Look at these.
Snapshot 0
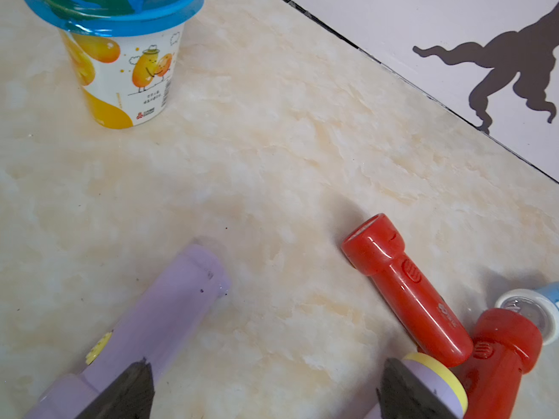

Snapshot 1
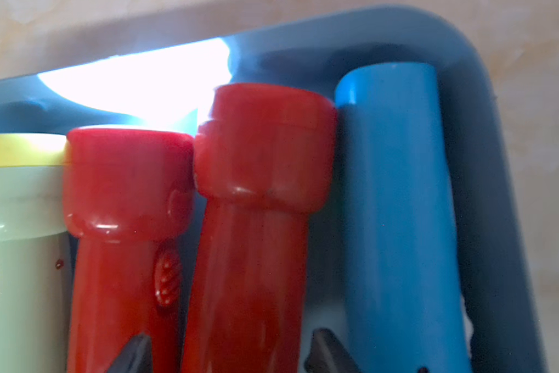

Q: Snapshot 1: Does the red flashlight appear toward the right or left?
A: Left.
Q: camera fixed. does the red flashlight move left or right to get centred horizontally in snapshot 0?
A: Left.
